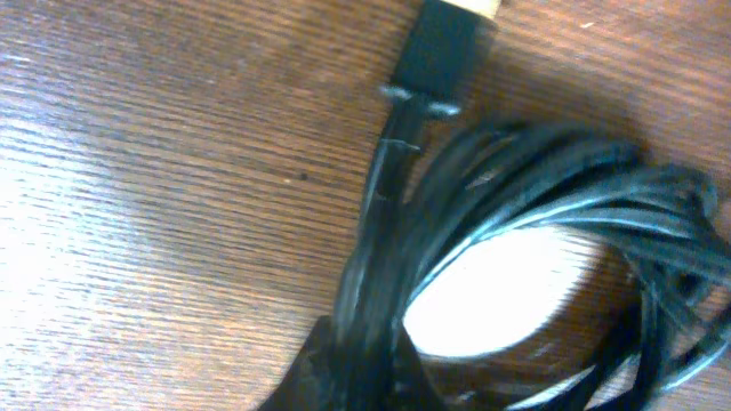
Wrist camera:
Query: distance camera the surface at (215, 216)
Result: around 9.7 centimetres
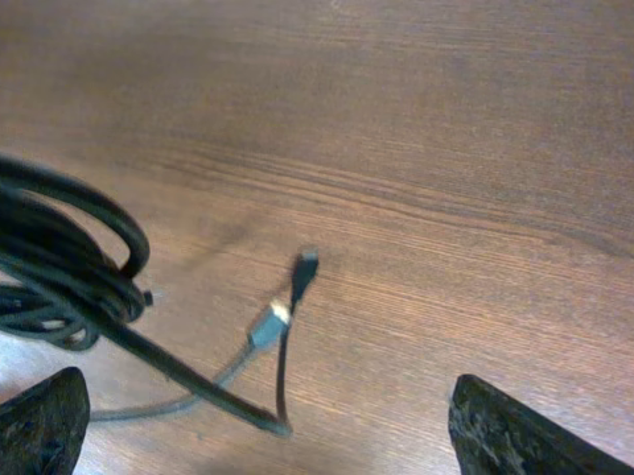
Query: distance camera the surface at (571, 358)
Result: around 35.0 centimetres
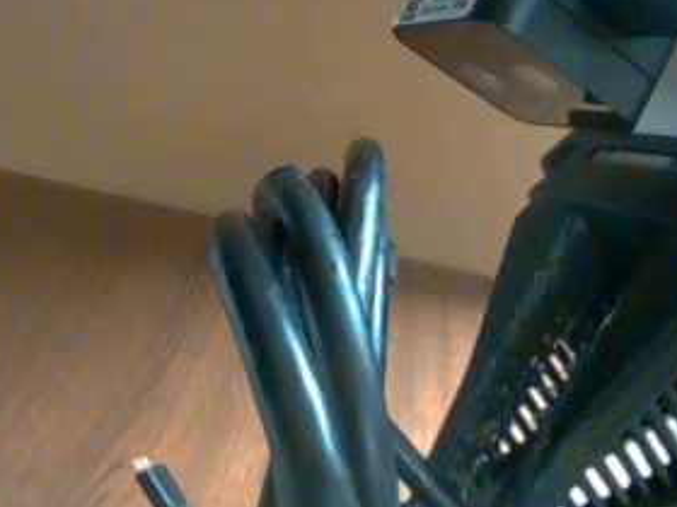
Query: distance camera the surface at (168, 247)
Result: around 83.1 centimetres
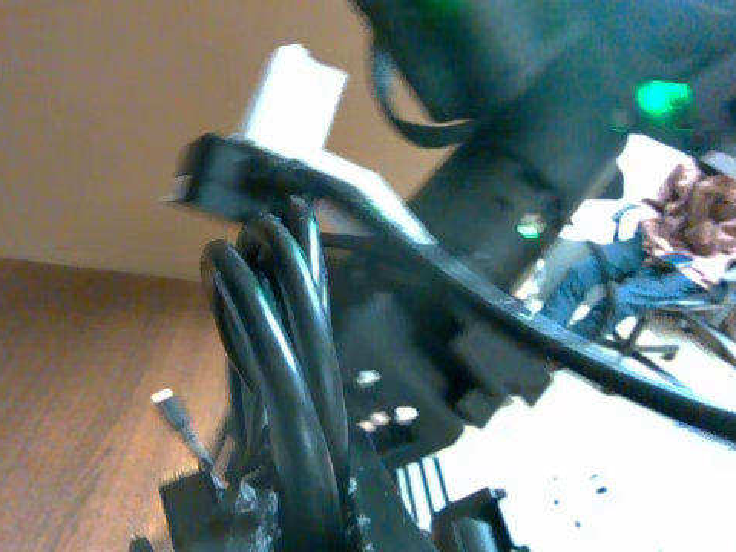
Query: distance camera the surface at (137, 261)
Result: around 83.0 centimetres
